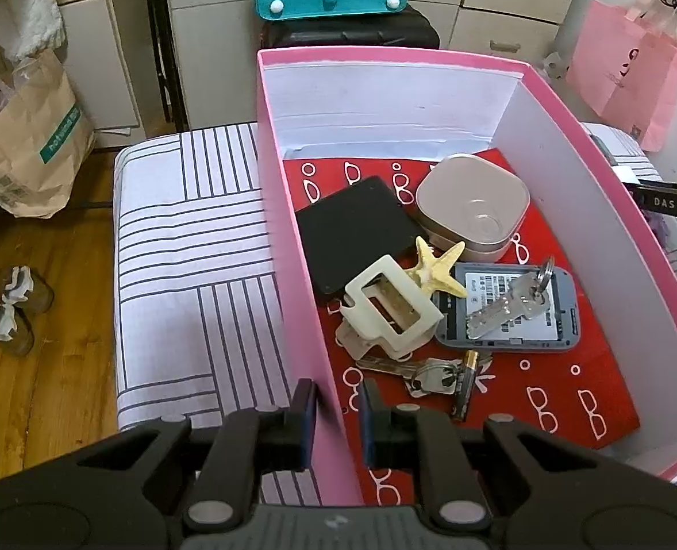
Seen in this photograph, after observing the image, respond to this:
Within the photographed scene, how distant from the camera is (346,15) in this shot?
29.86 inches

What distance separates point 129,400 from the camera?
228mm

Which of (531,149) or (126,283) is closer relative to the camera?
(126,283)

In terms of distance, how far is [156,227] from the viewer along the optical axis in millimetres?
294

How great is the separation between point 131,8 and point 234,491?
4.017ft

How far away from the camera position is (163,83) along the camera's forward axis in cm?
109.2

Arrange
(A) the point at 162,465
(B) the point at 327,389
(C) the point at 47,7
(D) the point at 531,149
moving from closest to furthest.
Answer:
(A) the point at 162,465, (B) the point at 327,389, (D) the point at 531,149, (C) the point at 47,7

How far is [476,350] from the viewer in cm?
25.5

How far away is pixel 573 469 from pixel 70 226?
130.2cm

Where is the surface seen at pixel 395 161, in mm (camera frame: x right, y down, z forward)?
(45, -89, 331)

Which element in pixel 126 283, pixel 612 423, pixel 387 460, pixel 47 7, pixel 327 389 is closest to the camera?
pixel 387 460

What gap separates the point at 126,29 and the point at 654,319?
1221 mm

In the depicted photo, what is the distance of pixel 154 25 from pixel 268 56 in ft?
2.86

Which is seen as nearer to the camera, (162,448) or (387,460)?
(162,448)

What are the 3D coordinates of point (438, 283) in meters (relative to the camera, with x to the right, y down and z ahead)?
(0.062, 0.005, 0.262)

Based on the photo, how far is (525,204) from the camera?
278 mm

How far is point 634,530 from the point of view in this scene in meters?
0.04

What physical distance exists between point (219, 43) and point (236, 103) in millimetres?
193

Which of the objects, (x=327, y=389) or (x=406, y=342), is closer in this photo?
(x=327, y=389)

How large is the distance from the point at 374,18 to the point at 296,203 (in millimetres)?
683

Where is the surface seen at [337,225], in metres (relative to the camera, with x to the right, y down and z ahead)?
(-0.001, -0.032, 0.277)

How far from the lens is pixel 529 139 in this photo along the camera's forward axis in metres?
0.30

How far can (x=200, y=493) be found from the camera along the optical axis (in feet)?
0.20
